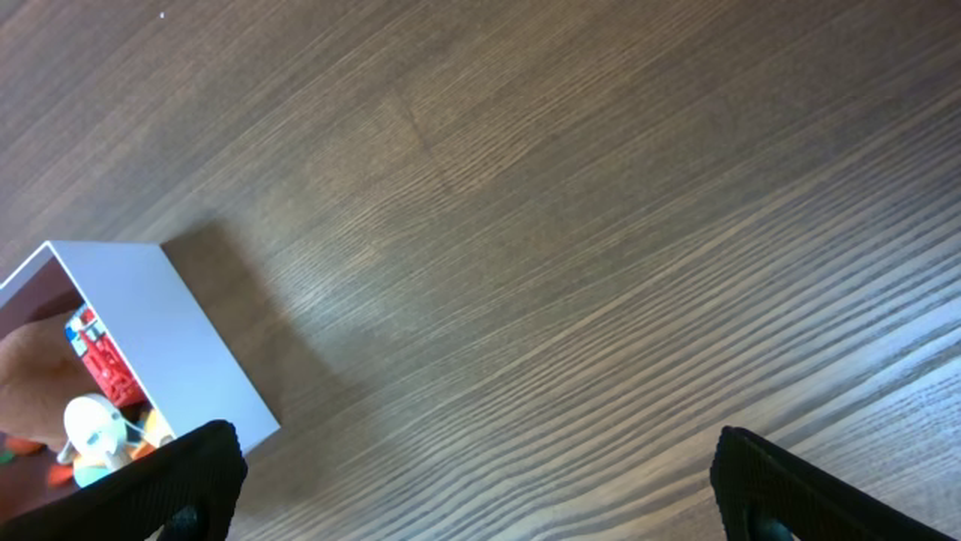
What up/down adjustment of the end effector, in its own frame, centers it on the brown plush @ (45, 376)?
Down 14.6 cm.

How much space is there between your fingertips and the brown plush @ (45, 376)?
Approximately 40.7 cm.

